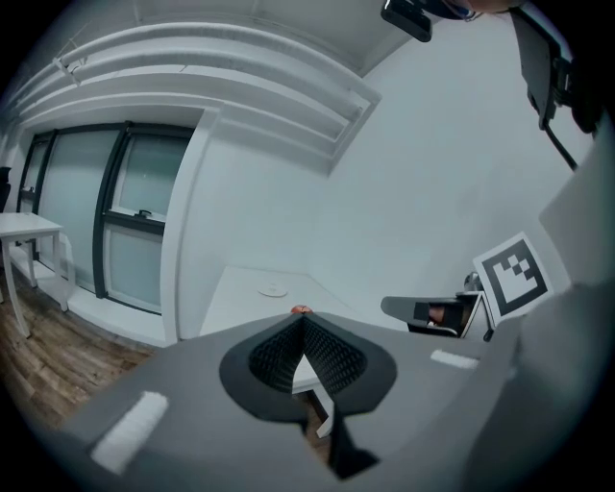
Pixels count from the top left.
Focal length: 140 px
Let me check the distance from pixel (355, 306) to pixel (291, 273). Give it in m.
0.568 meters

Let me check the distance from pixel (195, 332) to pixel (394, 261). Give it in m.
1.362 meters

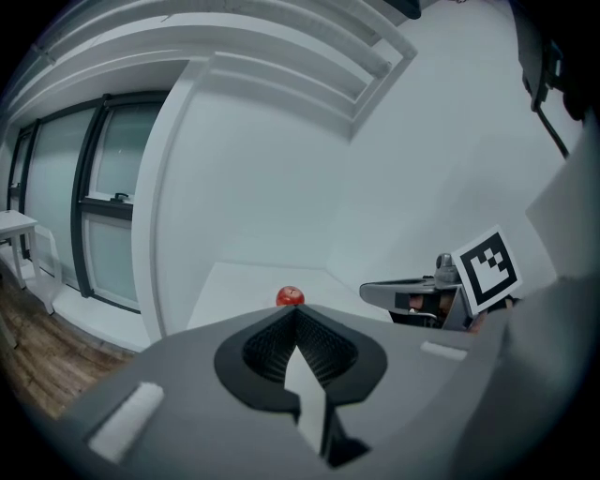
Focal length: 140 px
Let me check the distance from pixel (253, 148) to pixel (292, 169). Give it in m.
0.219 meters

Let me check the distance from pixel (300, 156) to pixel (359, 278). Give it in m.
0.669 meters

